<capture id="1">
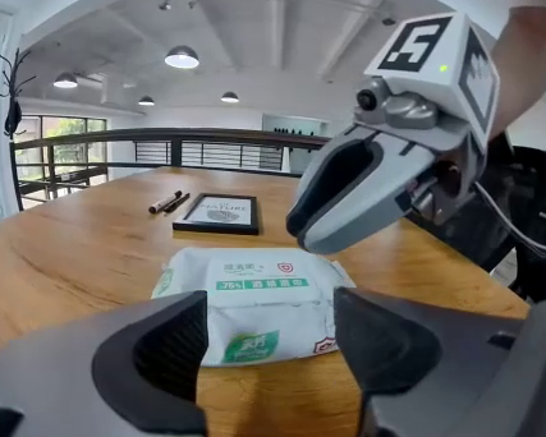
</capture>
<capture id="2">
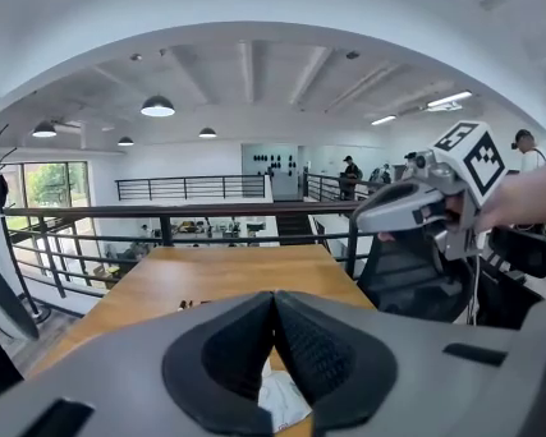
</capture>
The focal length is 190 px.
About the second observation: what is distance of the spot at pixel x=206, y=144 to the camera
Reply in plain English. Its depth is about 6.14 metres.
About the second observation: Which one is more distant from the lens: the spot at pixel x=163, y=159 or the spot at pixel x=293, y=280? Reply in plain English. The spot at pixel x=163, y=159, it's more distant.
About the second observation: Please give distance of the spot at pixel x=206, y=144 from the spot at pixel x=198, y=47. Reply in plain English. Around 3.54 metres.
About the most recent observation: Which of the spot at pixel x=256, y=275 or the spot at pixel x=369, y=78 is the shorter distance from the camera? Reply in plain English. The spot at pixel x=256, y=275 is nearer the lens.
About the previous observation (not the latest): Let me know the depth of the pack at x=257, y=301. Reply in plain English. Approximately 0.15 metres.
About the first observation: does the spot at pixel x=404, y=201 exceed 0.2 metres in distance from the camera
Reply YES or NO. NO.
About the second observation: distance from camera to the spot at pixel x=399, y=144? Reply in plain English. It's about 6.09 metres away.
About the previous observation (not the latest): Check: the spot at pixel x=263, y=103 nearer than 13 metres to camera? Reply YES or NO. YES.
